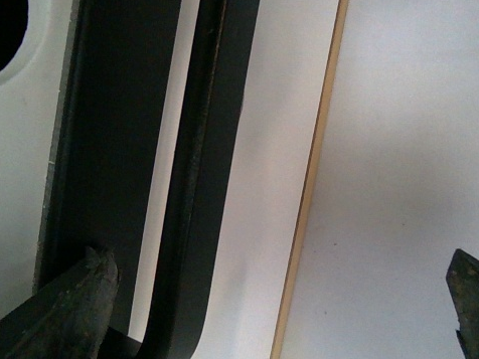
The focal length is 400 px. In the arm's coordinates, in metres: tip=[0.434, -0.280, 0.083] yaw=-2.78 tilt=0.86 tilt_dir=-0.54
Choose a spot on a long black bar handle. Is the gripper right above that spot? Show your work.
Long black bar handle: at (190, 172)
Spot straight below the gripper: (404, 248)
Offset right in the image ≈ -0.004 m
Offset up in the image ≈ 0.019 m
Image right, in the arm's axes = (cos(yaw), sin(yaw)) = (cos(-2.78), sin(-2.78)) = (-0.935, -0.354)
Image up, in the arm's axes = (-sin(yaw), cos(yaw)) = (0.354, -0.935)
Move = offset right × image right + offset up × image up = -0.004 × (-0.935, -0.354) + 0.019 × (0.354, -0.935) = (0.010, -0.016) m
Goal = tip + move = (0.434, -0.280) + (0.010, -0.016) = (0.444, -0.296) m
Distance to move = √(0.010² + (-0.016)²) = 0.019 m
Lined up (within 0.02 m)? 0.019 < 0.02, so yes
